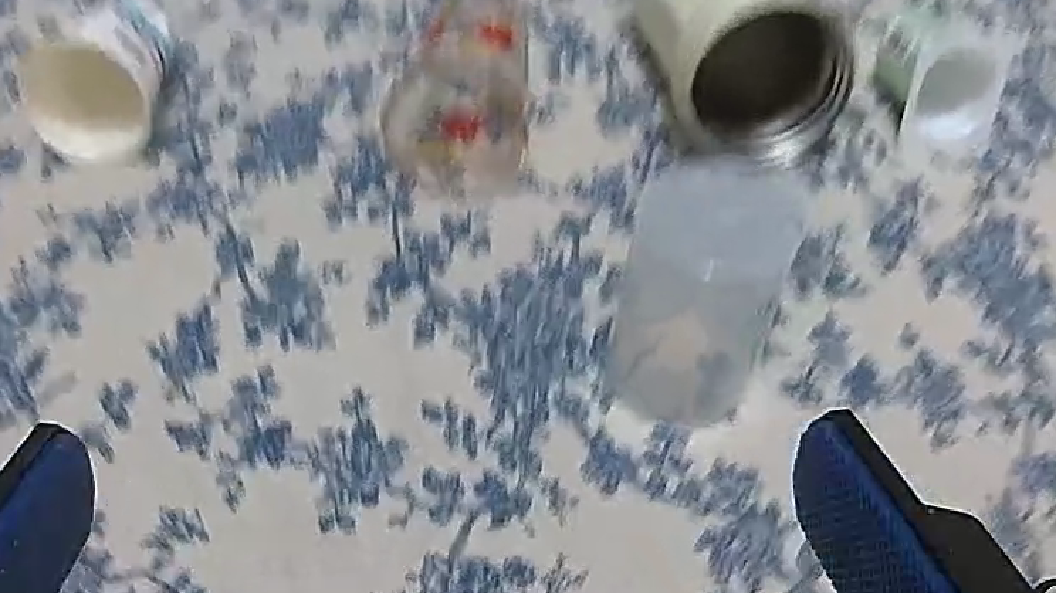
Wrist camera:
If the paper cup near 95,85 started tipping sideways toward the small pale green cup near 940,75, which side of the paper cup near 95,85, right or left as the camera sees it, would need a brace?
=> right
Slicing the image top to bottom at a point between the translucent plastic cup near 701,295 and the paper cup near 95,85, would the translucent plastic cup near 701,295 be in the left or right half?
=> right
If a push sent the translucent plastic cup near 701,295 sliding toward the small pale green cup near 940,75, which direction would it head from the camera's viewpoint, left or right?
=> right
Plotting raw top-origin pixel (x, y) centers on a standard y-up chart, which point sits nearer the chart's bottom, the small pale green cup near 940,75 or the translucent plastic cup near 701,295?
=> the small pale green cup
